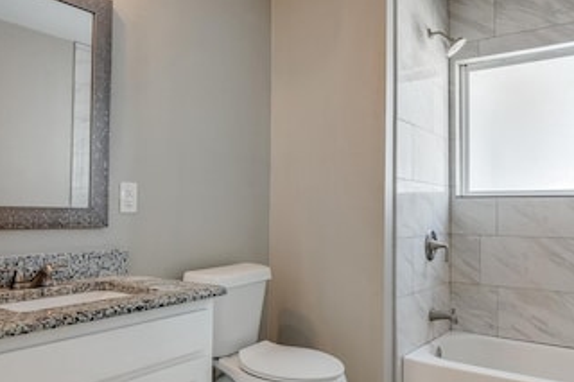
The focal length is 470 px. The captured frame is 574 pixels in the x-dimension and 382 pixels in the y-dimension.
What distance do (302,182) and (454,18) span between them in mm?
1462

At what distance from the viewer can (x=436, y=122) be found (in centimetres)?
275

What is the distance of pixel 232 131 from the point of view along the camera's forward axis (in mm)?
2416

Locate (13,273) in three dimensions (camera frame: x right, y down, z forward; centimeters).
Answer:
(-89, 27, 156)

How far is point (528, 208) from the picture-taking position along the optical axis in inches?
103

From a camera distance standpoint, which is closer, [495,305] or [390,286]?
[390,286]

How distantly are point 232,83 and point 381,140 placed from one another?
0.80m

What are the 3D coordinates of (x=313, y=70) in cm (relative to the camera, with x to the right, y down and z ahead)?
(14, -63, 251)

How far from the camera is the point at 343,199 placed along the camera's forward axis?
2350 millimetres

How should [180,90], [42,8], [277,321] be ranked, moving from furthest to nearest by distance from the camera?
[277,321] → [180,90] → [42,8]

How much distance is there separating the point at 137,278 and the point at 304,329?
1.02 meters

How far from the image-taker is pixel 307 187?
8.19 ft

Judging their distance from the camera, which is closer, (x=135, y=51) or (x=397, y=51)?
(x=135, y=51)

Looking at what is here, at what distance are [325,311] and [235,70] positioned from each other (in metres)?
1.31

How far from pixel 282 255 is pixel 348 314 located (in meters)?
0.49

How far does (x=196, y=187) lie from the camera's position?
221 centimetres

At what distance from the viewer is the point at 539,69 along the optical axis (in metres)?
2.71

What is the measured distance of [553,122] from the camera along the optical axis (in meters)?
2.65

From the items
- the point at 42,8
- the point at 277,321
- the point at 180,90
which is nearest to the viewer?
the point at 42,8

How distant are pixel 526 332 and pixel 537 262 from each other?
0.40 m

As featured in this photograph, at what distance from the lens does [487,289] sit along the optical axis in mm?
2736

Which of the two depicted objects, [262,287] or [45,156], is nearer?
[45,156]

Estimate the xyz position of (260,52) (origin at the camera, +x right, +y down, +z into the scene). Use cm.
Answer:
(-14, -75, 261)
